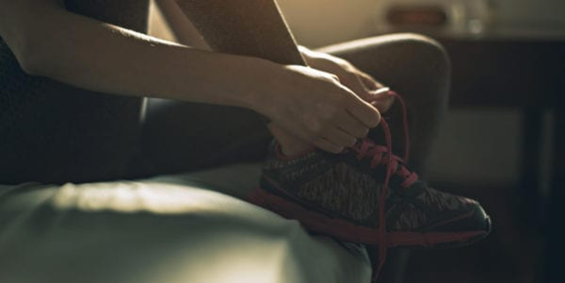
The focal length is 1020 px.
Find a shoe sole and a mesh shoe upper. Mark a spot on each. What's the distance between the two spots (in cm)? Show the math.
Shoe sole: at (362, 231), depth: about 109.5 cm
Mesh shoe upper: at (364, 190), depth: about 110.9 cm
Difference across the image: about 4.3 cm
Depth difference = 110.9 - 109.5 = 1.4 cm
Total distance = sqrt(difference across the image^2 + depth difference^2) = sqrt(4.3^2 + 1.4^2) = 4.5 cm
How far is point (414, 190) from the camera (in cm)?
111.5
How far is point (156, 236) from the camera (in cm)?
92.1
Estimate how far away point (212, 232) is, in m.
0.940
